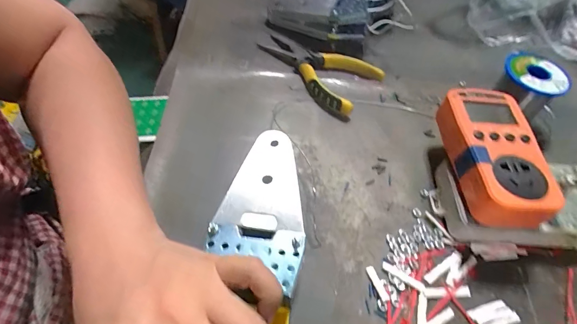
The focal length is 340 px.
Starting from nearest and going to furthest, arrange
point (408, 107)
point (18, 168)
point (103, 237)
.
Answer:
point (103, 237)
point (18, 168)
point (408, 107)

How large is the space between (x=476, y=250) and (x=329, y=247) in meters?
0.127

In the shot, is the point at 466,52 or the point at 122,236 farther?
the point at 466,52

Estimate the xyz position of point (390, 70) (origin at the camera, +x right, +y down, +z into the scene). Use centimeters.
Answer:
(13.7, -12.3, 45.5)

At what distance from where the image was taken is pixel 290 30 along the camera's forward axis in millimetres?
451

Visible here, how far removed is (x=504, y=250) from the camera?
28.4 centimetres

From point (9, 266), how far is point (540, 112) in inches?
20.81

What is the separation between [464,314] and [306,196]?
155mm

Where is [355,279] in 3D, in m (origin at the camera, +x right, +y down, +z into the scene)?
(0.054, 0.093, 0.267)

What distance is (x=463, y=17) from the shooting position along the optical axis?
1.683 feet

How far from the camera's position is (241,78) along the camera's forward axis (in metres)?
0.385

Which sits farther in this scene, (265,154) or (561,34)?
(561,34)

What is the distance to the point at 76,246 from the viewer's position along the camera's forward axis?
0.660 feet

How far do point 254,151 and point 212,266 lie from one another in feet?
0.386

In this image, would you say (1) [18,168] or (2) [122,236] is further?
(1) [18,168]

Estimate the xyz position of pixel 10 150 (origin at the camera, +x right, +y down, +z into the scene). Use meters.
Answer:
(-0.182, -0.007, 0.228)

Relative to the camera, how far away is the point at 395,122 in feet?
1.227

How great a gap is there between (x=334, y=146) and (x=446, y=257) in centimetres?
14.4

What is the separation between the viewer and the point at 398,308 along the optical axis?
0.254 m

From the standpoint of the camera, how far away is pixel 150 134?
13.38 inches

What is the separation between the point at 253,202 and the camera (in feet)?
0.860

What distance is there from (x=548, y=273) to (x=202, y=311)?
28.6 centimetres

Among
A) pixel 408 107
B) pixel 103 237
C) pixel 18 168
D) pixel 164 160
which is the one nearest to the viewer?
pixel 103 237
